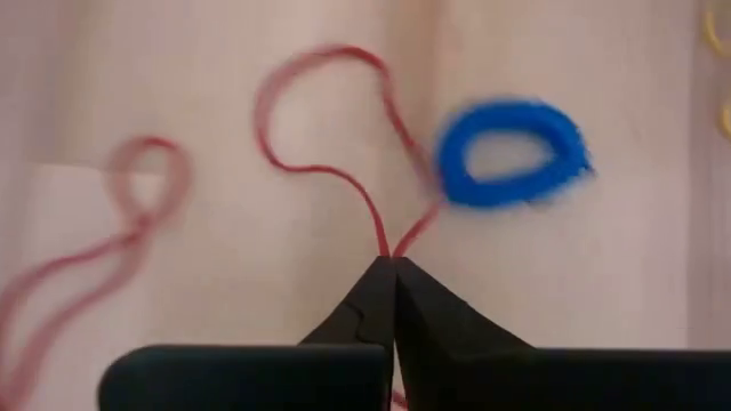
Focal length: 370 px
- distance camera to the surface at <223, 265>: 5.1 inches
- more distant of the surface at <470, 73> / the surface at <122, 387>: the surface at <470, 73>
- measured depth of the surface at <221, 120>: 5.3 inches
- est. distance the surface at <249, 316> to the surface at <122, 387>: 3.8 inches
